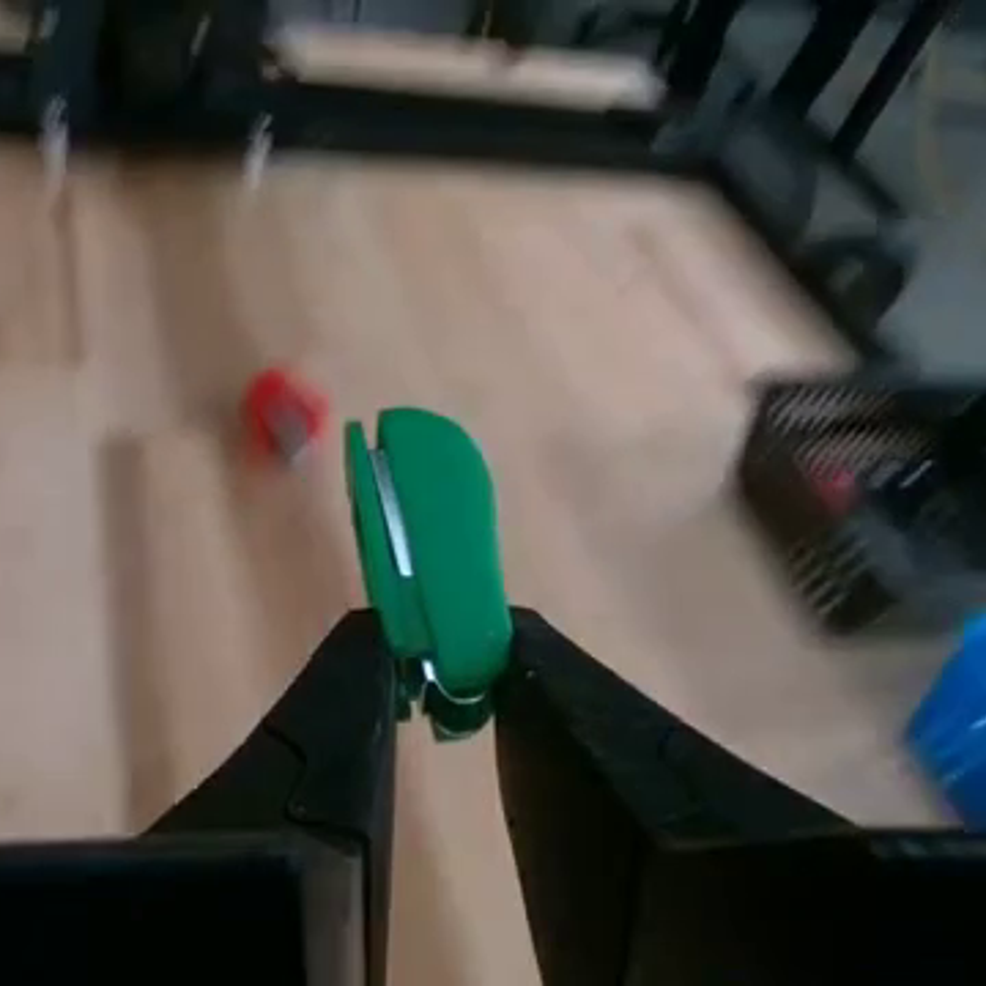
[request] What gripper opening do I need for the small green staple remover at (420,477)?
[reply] about 16 millimeters
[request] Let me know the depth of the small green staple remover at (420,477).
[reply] about 107 millimeters
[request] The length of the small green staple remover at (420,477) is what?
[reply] about 40 millimeters
